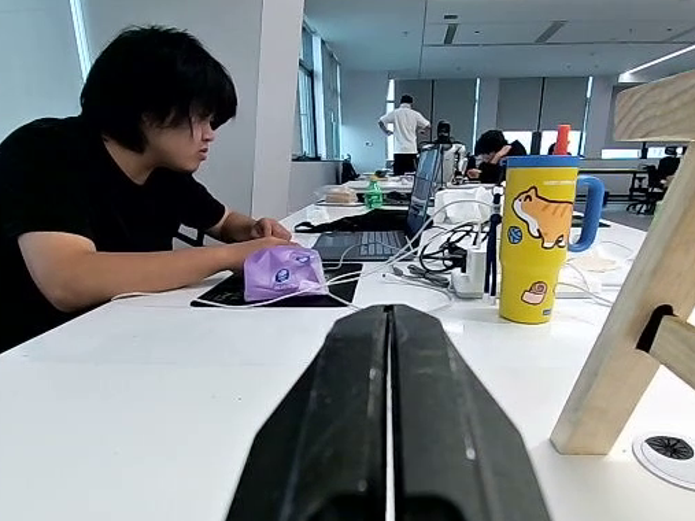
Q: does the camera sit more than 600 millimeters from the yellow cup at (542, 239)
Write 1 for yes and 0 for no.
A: 0
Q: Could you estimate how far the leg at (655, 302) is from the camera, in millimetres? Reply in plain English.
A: The camera's distance to the leg at (655, 302) comes out to 207 millimeters.
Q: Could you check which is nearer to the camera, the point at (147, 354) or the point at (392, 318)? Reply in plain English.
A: In the depth comparison of the point at (147, 354) and the point at (392, 318), the closer one is the point at (392, 318).
